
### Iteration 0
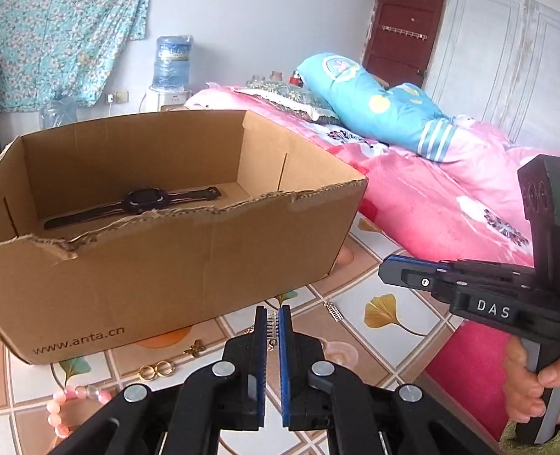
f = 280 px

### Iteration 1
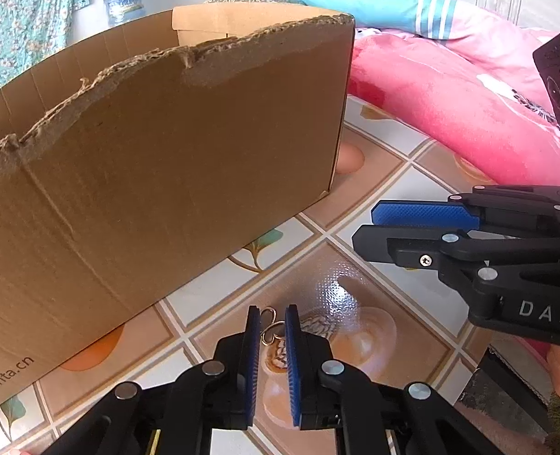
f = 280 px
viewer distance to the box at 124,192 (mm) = 84
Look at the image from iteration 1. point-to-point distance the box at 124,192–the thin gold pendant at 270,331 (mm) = 88
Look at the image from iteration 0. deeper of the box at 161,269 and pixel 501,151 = pixel 501,151
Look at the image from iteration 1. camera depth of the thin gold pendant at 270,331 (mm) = 127
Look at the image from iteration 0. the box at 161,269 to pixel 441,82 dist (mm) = 3007
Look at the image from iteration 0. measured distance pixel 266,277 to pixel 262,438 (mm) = 126
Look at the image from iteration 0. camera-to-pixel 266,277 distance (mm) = 227
